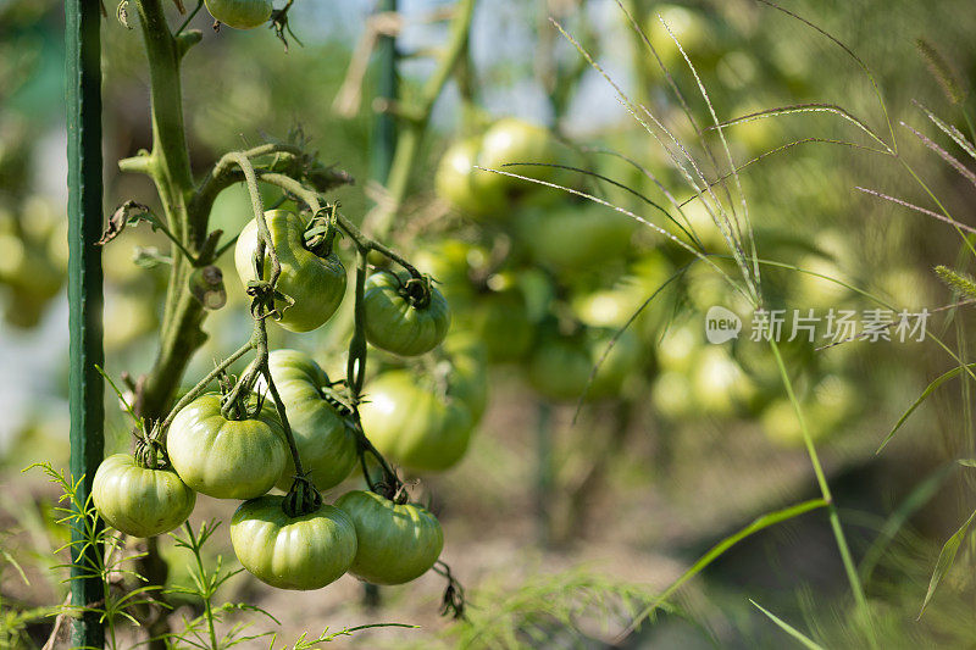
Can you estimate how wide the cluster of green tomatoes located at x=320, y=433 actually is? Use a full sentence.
The real width of the cluster of green tomatoes located at x=320, y=433 is roughly 7.3 in.

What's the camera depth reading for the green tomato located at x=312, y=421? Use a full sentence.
Along the camera's viewing axis, the green tomato located at x=312, y=421 is 23.2 in out.

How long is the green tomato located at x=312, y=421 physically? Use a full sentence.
Measured along its longest side, the green tomato located at x=312, y=421 is about 2.9 in.

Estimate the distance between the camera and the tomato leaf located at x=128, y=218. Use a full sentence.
Relative to the camera, the tomato leaf located at x=128, y=218 sits at a depth of 23.4 in.

